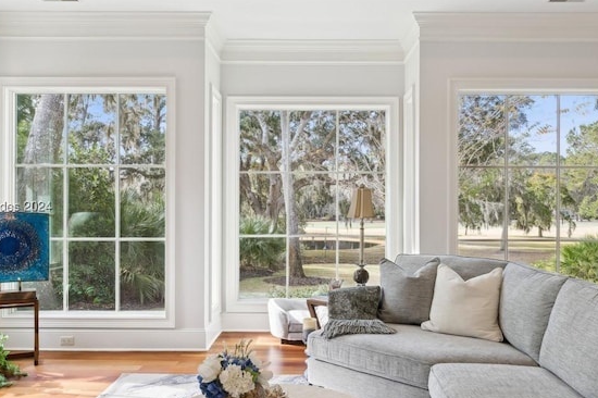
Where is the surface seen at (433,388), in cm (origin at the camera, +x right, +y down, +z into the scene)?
(65, 92, 254)

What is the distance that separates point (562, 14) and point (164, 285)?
13.2ft

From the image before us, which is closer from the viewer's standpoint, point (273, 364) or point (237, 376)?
point (237, 376)

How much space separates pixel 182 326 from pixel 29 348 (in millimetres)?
1290

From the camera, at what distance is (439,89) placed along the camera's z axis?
439cm

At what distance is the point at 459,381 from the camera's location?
2.38m

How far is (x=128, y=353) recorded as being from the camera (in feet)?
14.4

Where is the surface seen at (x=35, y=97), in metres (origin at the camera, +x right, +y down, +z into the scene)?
(-2.30, -0.89, 4.73)

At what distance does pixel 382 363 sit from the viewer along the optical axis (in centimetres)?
293

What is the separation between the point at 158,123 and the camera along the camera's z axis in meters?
4.76

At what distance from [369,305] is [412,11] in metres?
2.41

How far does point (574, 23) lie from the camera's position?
433 centimetres

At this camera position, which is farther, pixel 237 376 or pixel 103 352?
pixel 103 352

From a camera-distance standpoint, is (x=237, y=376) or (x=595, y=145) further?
(x=595, y=145)

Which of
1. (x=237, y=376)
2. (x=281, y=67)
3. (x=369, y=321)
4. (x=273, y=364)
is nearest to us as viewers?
(x=237, y=376)

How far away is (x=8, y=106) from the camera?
4.64m

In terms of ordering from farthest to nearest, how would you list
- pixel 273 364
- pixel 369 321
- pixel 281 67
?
pixel 281 67, pixel 273 364, pixel 369 321

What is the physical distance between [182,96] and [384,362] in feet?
9.15

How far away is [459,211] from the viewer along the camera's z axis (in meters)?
4.53

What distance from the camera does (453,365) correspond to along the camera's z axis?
8.58 ft

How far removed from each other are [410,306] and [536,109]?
2.26 meters

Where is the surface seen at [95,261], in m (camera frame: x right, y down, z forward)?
(-1.79, 0.55, 4.72)

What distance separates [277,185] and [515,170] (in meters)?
2.19
